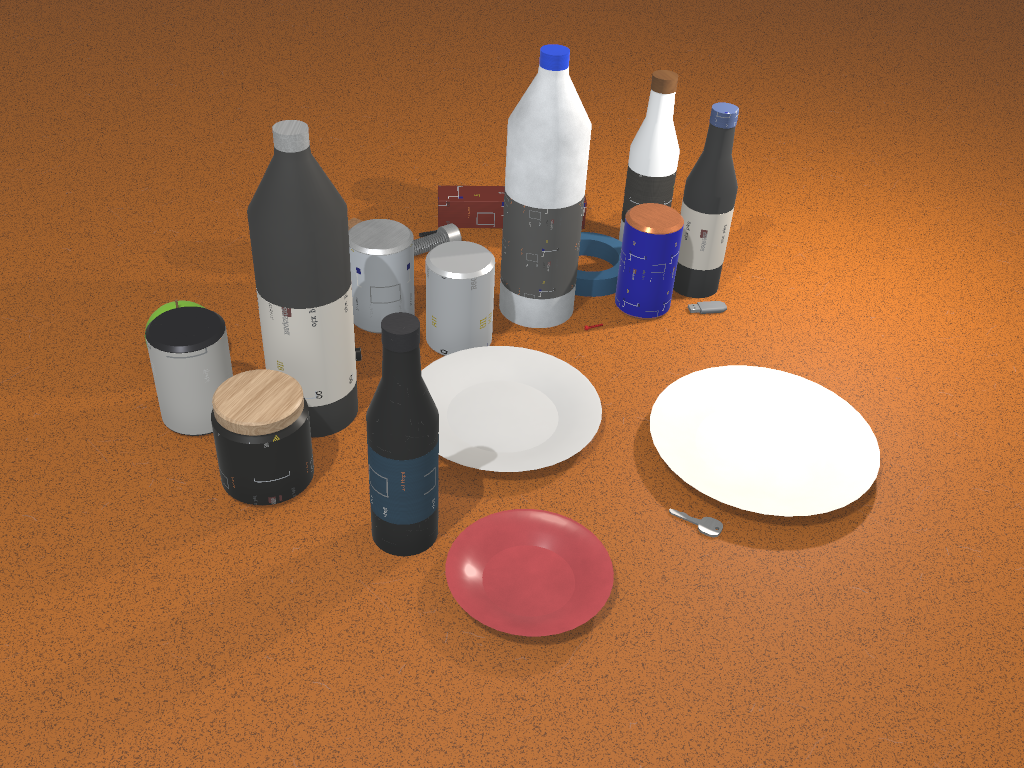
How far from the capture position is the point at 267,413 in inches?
36.78

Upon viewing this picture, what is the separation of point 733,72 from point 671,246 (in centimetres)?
80.2

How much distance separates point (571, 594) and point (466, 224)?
0.629m

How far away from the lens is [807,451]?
1.076m

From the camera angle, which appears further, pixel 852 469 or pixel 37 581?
pixel 852 469

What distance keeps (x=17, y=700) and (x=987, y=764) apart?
73.8 centimetres

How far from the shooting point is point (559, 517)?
3.174 feet

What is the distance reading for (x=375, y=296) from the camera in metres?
1.171

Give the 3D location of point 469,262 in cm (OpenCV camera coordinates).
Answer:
(-4.5, -12.8, 112.7)

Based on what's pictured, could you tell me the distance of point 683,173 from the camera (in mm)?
1552

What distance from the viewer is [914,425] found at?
112.3 centimetres

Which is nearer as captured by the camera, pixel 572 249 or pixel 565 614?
pixel 565 614

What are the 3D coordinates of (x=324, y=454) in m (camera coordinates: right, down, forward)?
(-0.183, 0.069, 1.045)

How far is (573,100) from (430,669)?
582 millimetres

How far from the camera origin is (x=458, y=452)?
1037mm

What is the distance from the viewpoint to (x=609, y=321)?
1247mm
